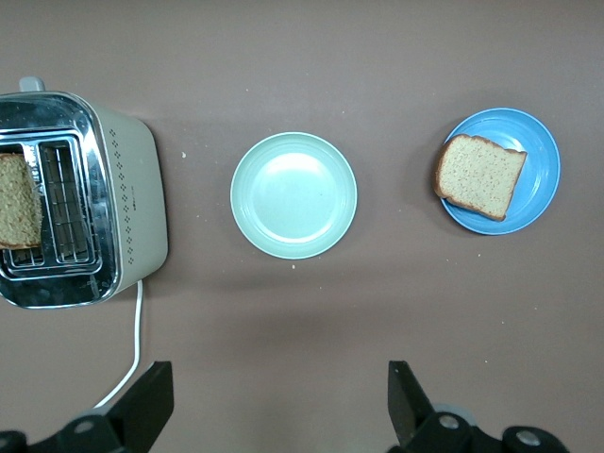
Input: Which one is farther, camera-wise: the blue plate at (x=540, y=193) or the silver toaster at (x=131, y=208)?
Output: blue plate
